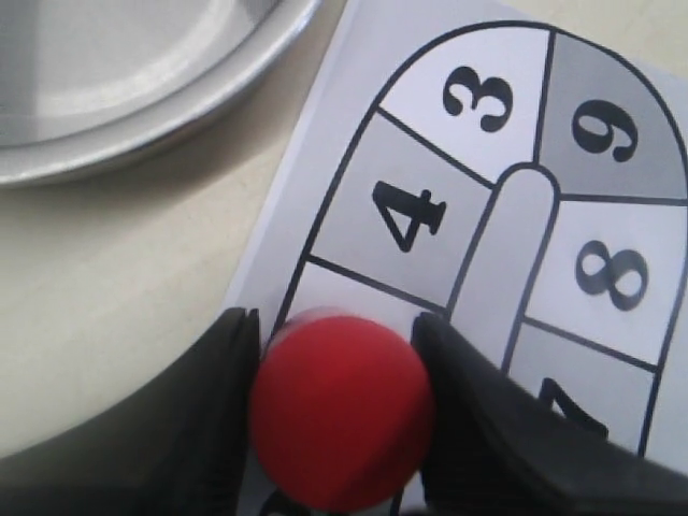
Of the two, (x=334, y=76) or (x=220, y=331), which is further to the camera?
(x=334, y=76)

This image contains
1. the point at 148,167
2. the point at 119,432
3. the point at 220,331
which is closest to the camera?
the point at 119,432

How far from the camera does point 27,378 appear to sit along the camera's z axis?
5.40 inches

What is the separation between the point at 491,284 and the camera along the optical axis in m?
0.153

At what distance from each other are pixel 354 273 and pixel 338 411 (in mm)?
55

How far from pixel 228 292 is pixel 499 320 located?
0.253ft

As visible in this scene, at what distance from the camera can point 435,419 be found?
9.7 centimetres

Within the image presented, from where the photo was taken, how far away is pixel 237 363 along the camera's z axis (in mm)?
94

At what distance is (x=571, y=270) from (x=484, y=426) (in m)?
0.099

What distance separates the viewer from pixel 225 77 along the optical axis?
117mm

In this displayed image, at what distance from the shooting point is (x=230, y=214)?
0.490 feet

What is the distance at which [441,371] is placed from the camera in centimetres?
9.3

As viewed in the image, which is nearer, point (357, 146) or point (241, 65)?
point (241, 65)

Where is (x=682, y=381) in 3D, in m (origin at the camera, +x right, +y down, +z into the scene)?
(0.099, 0.043, 0.155)

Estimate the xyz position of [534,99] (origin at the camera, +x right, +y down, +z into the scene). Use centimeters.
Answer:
(6.0, -4.2, 16.4)

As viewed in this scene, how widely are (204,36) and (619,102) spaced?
12.8 centimetres

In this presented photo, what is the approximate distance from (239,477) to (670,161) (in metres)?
0.153

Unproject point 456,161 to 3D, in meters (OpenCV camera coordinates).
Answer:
(0.034, -0.022, 0.158)

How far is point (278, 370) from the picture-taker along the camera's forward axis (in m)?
0.101

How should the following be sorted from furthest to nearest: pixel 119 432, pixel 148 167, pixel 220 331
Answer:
1. pixel 148 167
2. pixel 220 331
3. pixel 119 432

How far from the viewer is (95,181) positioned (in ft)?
0.483

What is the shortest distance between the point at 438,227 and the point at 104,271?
0.093 metres
